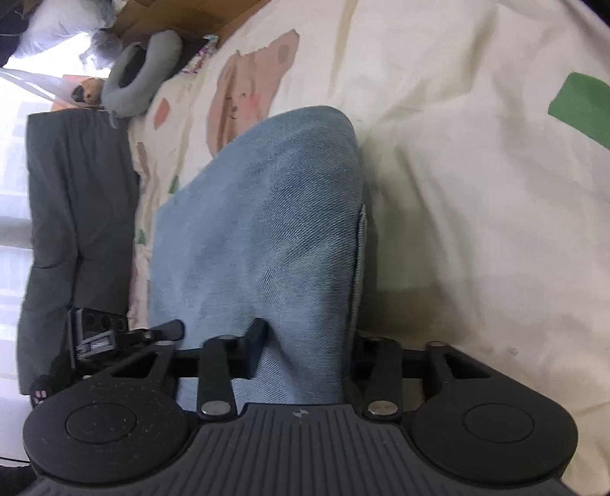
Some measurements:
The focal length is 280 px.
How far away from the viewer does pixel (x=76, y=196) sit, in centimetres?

62.6 centimetres

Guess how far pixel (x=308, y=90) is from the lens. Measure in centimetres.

21.7 centimetres

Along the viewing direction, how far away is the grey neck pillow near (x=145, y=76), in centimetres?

50.8 centimetres

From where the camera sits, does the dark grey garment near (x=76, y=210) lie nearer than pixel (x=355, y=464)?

no

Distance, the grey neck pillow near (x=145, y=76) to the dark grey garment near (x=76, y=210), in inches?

17.1 inches

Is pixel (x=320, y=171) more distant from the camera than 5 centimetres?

yes

